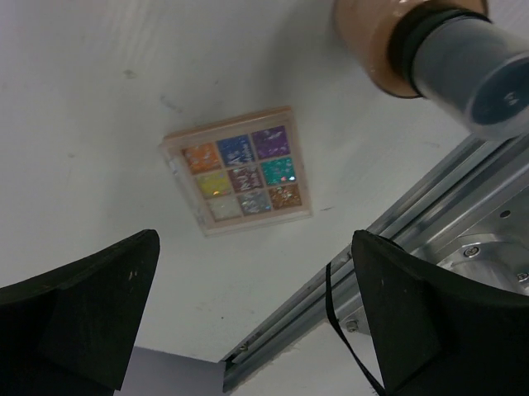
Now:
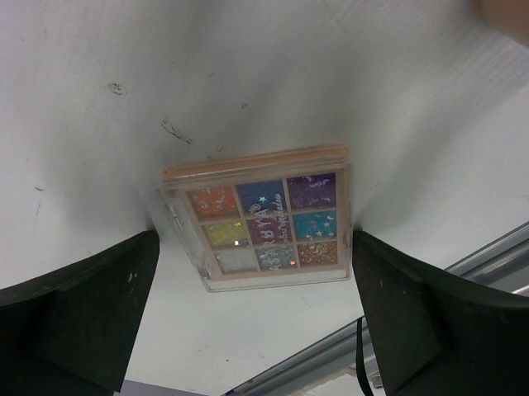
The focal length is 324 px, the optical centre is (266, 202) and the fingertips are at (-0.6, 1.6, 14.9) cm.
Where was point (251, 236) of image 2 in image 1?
[232, 185]
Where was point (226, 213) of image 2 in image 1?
[211, 166]
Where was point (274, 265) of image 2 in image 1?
[253, 210]
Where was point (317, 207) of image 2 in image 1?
[277, 155]
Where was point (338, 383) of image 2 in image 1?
[318, 333]
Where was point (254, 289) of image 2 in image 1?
[240, 232]
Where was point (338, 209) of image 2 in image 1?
[292, 155]
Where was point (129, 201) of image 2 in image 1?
[139, 162]
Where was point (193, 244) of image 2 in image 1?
[190, 196]
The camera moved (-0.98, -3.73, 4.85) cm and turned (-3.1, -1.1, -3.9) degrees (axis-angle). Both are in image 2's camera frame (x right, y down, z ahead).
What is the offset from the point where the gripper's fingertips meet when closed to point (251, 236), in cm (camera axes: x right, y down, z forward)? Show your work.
In image 1: (232, 185)
Lens distortion: small
With the camera's turn undone = (232, 185) rotated by (3.1, 1.1, 3.9) degrees = (240, 165)
Disparity in y = 165 - 236 = -71 px
Pixels from centre = 165 - 202 = -37 px
Depth = (focal length · move down - pixels from centre · move ahead) / disparity = (324 · (-3.73) - (-37) · 4.85) / (-71) = (-1208.52 - (-179.45)) / (-71) = -1029.07 / (-71) = 14.5 cm
Right of the camera = (x - centre x) · depth / focal length = (251 - 266) · 14.5 / 324 = -0.7 cm
Down from the camera = (y - centre y) · depth / focal length = (236 - 202) · 14.5 / 324 = 1.5 cm
From the fingertips = (right, down, depth) - fingertips = (-0.7, 1.5, 14.5) - (-0.6, 1.6, 14.9) = (-0.1, -0.1, -0.4) cm
Would closing now pinch that exact spot? yes
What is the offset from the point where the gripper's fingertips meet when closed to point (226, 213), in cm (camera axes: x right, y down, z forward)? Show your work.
In image 1: (211, 166)
Lens distortion: small
With the camera's turn undone = (211, 166) rotated by (3.1, 1.1, 3.9) degrees = (220, 145)
Disparity in y = 145 - 213 = -68 px
Pixels from centre = 145 - 202 = -57 px
Depth = (focal length · move down - pixels from centre · move ahead) / disparity = (324 · (-3.73) - (-57) · 4.85) / (-68) = (-1208.52 - (-276.45)) / (-68) = -932.07 / (-68) = 13.7 cm
Right of the camera = (x - centre x) · depth / focal length = (226 - 266) · 13.7 / 324 = -1.7 cm
Down from the camera = (y - centre y) · depth / focal length = (213 - 202) · 13.7 / 324 = 0.5 cm
From the fingertips = (right, down, depth) - fingertips = (-1.7, 0.5, 13.7) - (-0.6, 1.6, 14.9) = (-1.1, -1.1, -1.2) cm
Would closing now pinch that exact spot? maybe
